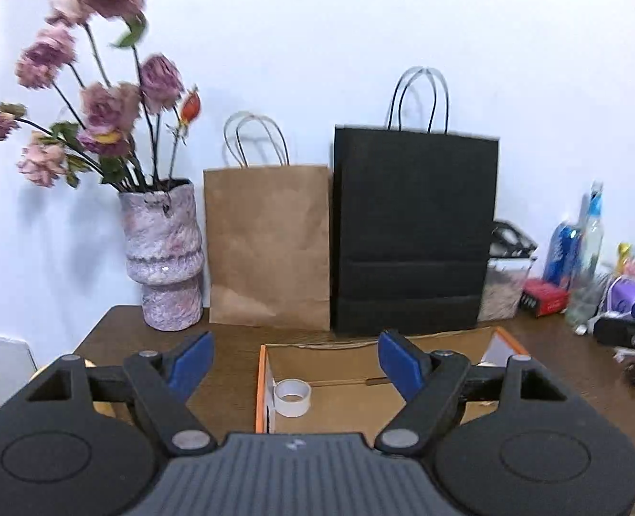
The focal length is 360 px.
Looking at this photo, what's the depth of the spot at pixel [375, 27] (inches)? Roughly is fine.
Around 20 inches.

What's the camera's distance to the spot at pixel [339, 180] (inches)? Roughly is fine.
Around 20 inches.

hey which is further back, the spot at pixel [335, 51] or the spot at pixel [343, 387]
The spot at pixel [335, 51].

Does the spot at pixel [136, 102] appear deeper in the image than the spot at pixel [183, 333]? True or false?
False.

What's the z-distance of the spot at pixel [252, 100] from the camera (inches)? Roughly is fine.
Around 21 inches.

What's the spatial distance between the spot at pixel [375, 27] and the spot at pixel [136, 102] (inches)? Roughly is fine.
Around 16 inches.

How distant is the spot at pixel [183, 333] from the spot at pixel [339, 180] (inches)? Roughly is fine.
Around 14 inches.

